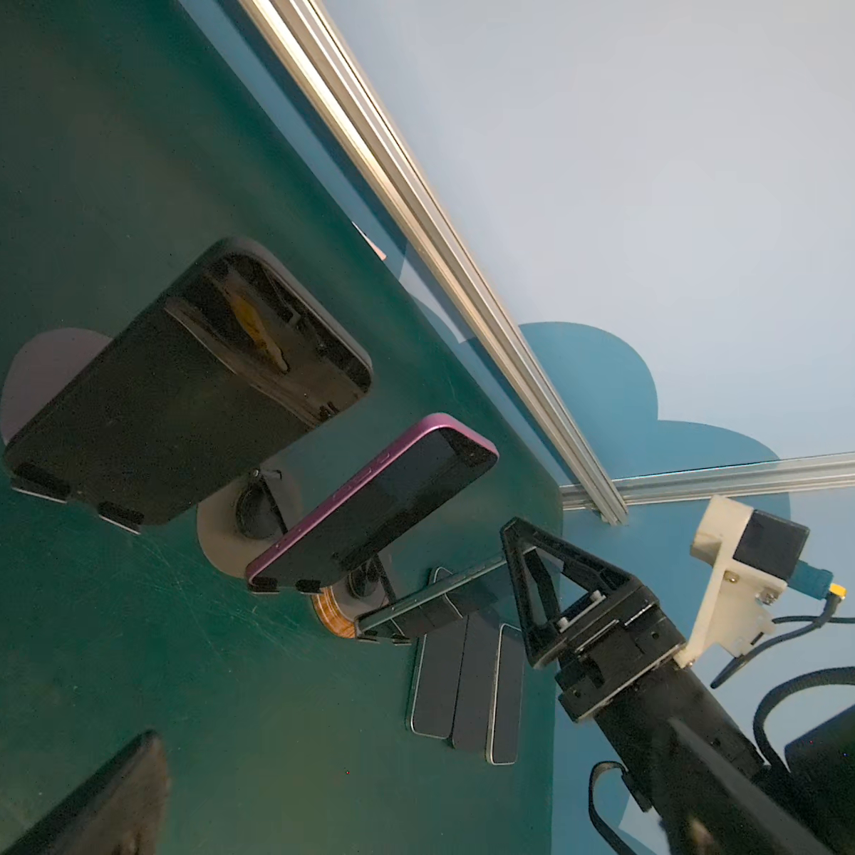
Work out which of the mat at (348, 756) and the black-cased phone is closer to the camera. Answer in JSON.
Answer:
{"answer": "black-cased phone"}
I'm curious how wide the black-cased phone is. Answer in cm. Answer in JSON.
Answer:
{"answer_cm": 7.2}
